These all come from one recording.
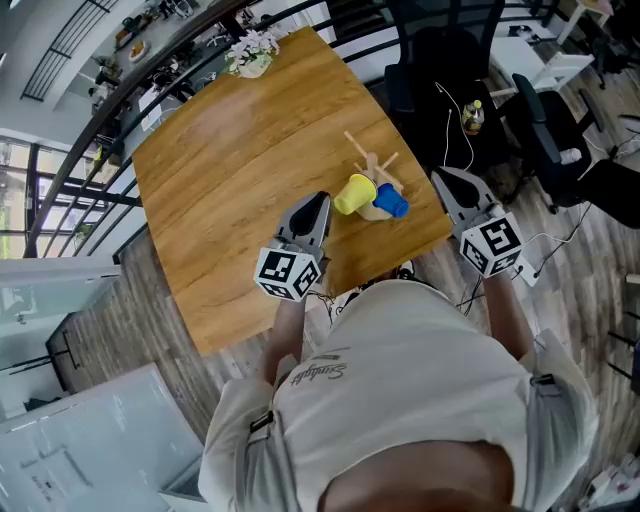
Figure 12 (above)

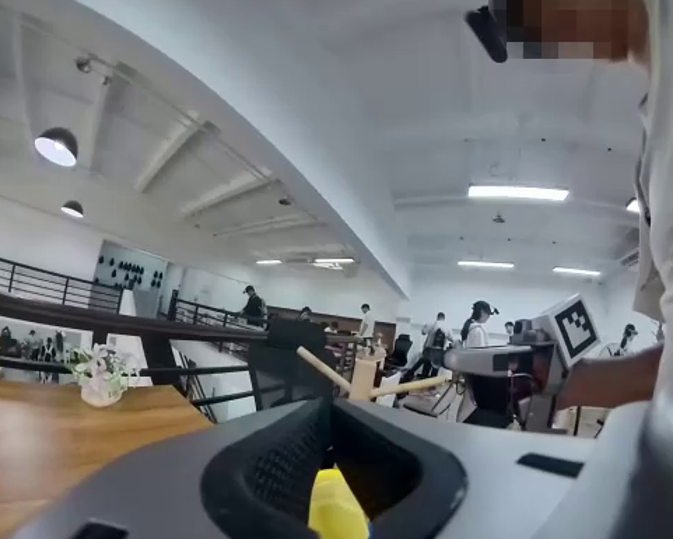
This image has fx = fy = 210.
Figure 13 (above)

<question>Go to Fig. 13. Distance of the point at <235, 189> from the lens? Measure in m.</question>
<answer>4.19</answer>
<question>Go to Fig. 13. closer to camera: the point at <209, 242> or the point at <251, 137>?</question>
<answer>point at <251, 137></answer>
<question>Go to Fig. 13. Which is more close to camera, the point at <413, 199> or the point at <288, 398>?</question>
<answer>point at <288, 398></answer>
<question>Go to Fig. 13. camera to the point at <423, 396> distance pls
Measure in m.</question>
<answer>3.51</answer>
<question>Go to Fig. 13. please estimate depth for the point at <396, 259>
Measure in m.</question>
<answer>4.10</answer>
